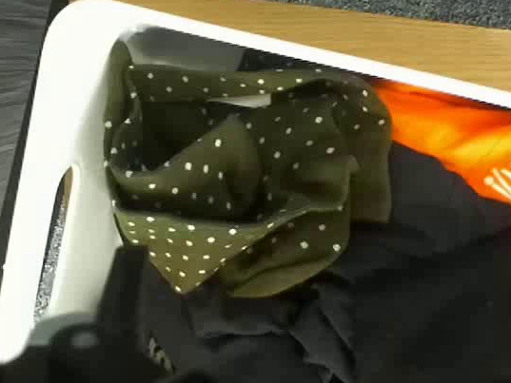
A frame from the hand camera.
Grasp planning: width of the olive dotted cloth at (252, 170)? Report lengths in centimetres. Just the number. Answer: 16.5
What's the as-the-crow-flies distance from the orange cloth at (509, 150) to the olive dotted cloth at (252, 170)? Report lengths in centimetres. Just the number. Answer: 14.6
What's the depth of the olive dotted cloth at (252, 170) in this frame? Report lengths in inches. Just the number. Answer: 16.0
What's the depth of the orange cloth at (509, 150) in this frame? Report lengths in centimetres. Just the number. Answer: 39.7
